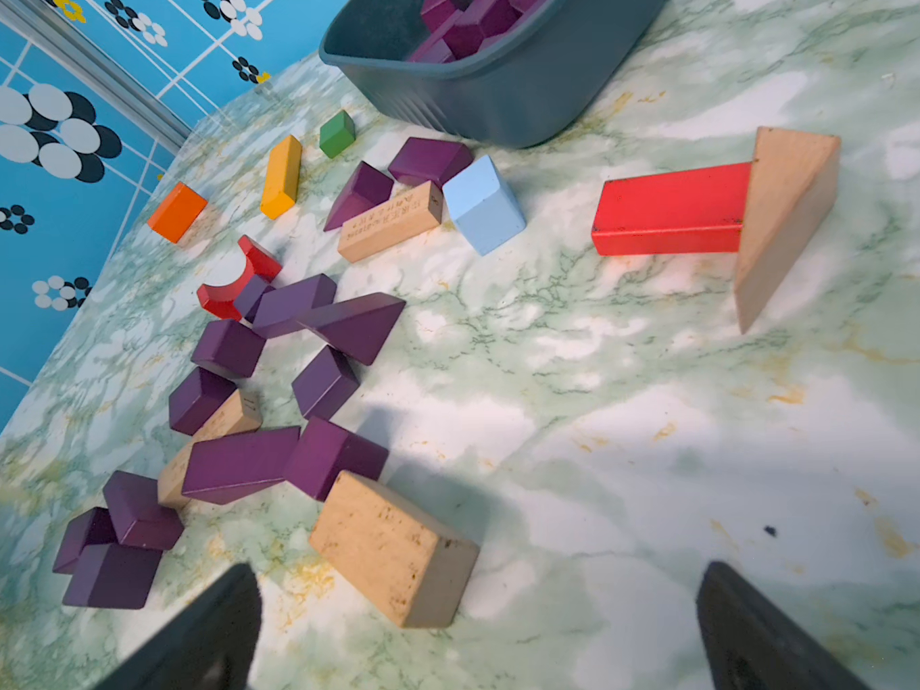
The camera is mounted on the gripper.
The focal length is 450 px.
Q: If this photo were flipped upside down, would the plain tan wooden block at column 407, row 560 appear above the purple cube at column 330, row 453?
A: yes
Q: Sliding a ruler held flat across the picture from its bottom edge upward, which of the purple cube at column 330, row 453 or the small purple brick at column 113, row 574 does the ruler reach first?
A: the small purple brick
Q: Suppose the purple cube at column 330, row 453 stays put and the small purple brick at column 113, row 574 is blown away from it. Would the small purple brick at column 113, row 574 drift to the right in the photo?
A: no
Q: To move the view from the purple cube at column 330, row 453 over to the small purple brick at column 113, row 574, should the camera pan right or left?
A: left
